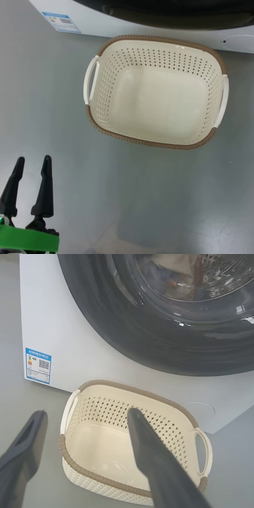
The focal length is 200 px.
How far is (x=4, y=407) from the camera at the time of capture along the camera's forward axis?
18.17 inches

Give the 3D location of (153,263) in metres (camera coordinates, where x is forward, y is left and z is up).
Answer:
(0.407, -0.052, 0.231)

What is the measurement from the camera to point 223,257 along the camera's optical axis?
392 mm

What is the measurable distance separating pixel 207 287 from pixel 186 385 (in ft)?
0.682

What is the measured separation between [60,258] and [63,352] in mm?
204

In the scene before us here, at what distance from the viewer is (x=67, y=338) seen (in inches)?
16.44

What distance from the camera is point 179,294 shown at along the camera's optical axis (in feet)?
1.439

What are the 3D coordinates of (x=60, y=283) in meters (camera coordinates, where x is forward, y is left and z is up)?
(0.337, 0.116, 0.170)

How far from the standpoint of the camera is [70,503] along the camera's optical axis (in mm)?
387

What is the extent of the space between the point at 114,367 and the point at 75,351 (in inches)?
3.78

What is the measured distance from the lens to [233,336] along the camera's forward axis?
369mm

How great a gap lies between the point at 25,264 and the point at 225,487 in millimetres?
659

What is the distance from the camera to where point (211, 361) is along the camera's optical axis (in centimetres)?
38.1

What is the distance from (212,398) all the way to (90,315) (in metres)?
0.350

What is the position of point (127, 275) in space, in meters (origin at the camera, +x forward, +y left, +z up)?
(0.331, 0.000, 0.172)

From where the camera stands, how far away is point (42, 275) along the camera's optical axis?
327 mm

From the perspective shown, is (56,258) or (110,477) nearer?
(56,258)

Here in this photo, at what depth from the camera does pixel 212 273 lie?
41.1 cm

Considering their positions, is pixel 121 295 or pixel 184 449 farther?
pixel 184 449

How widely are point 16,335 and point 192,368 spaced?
558 millimetres
